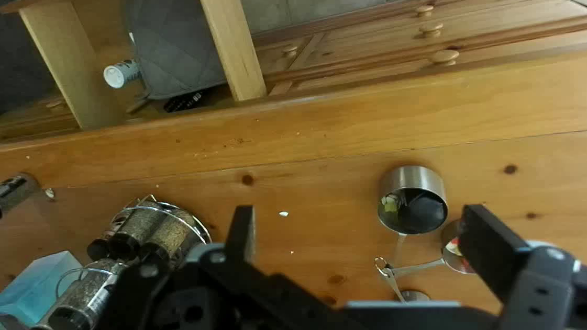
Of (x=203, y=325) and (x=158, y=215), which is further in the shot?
(x=158, y=215)

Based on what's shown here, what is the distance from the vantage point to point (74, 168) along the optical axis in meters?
0.62

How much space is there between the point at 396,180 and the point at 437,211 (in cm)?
5.8

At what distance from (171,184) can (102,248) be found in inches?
5.19

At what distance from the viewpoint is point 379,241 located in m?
0.57

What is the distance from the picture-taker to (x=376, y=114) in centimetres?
46.1

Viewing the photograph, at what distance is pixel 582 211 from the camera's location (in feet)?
1.56

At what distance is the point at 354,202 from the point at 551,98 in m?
0.26

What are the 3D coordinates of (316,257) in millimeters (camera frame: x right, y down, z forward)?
(35, 146, 607)

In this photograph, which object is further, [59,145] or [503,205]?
[59,145]

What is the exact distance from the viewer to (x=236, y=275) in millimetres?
103

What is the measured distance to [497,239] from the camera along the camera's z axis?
134mm

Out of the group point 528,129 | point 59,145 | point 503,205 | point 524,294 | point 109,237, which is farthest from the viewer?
point 59,145

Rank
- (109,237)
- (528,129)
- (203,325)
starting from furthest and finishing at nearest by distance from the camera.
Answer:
(109,237) > (528,129) > (203,325)

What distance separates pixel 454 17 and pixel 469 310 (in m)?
0.62

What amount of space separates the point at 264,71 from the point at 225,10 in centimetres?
16.1

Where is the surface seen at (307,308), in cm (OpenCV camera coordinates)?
(0.3, 3.2, 8.5)

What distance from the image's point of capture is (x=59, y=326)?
0.43 metres

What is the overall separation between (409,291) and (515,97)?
33.5 centimetres

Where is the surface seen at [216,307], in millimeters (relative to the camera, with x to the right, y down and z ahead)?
(-23, 42, 113)

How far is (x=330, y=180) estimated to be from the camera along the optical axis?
0.52 metres

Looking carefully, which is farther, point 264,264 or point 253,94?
point 264,264

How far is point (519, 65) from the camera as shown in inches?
15.89
